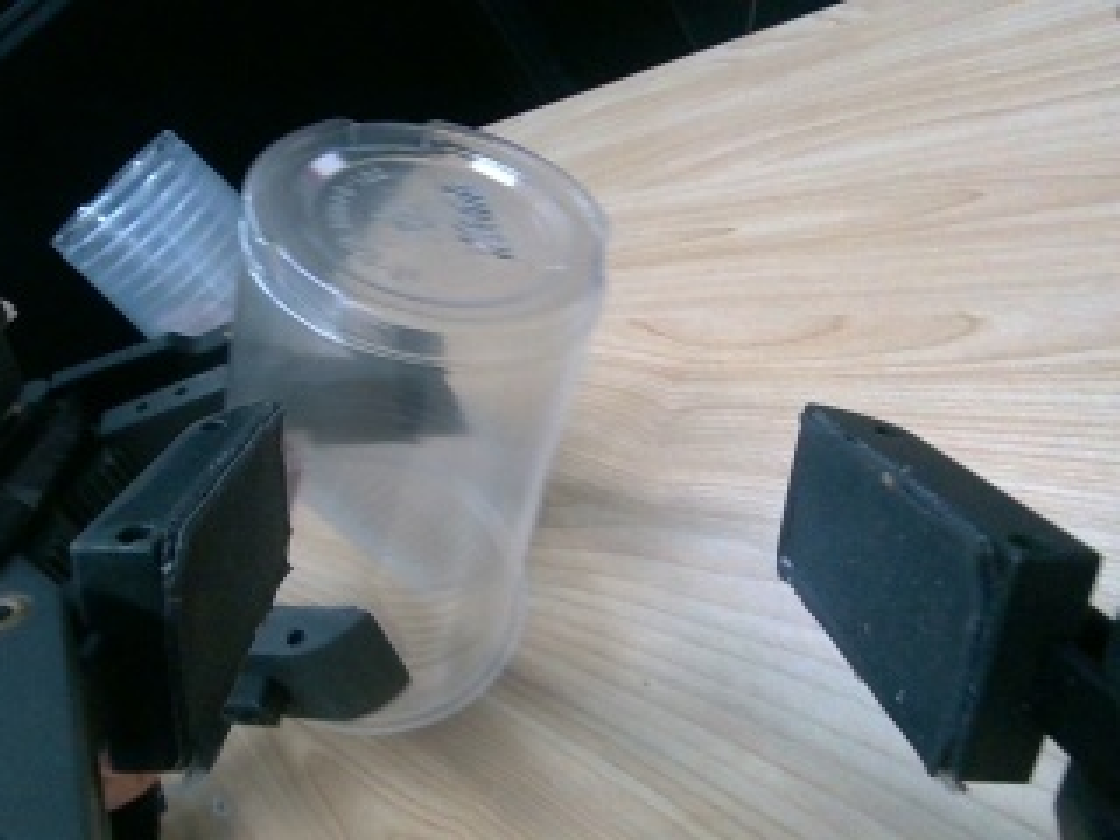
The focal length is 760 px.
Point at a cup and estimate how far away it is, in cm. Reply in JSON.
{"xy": [148, 239], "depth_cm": 21.7}
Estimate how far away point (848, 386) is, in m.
0.246
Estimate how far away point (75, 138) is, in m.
1.172
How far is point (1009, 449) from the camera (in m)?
0.200
